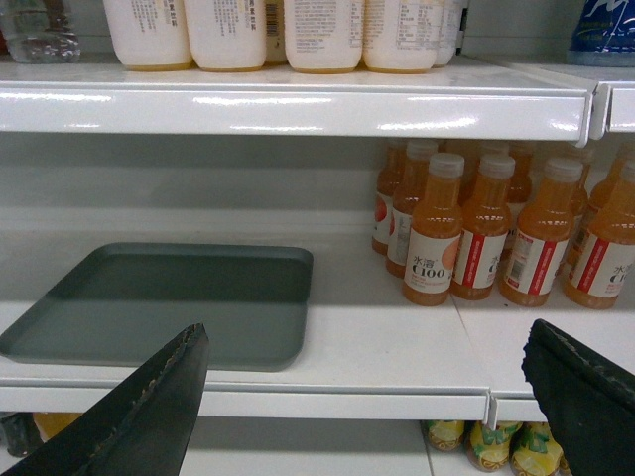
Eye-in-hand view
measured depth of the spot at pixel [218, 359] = 430 mm
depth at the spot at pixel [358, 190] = 662 mm
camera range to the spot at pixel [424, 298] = 522 mm
